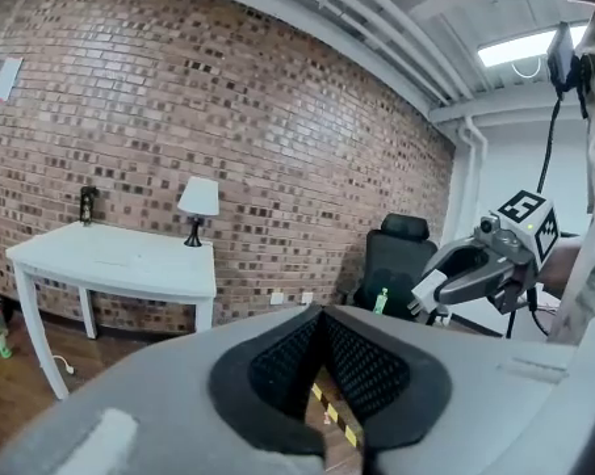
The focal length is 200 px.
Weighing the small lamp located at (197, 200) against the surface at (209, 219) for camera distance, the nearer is the small lamp located at (197, 200).
